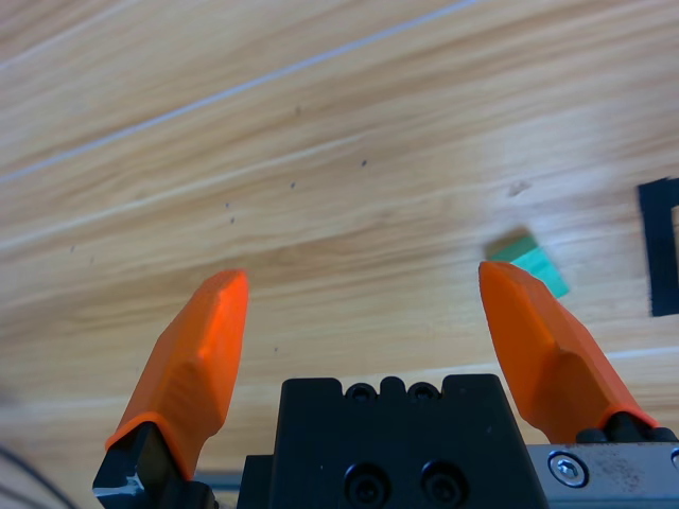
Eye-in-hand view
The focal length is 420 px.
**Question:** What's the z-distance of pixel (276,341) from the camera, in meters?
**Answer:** about 0.422 meters

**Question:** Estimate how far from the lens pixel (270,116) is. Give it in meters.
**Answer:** about 0.358 meters

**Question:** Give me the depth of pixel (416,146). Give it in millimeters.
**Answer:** about 330 millimeters

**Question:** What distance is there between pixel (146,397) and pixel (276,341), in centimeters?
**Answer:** about 34.2 centimeters

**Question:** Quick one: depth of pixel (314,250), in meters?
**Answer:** about 0.382 meters

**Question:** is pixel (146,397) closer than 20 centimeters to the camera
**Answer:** yes

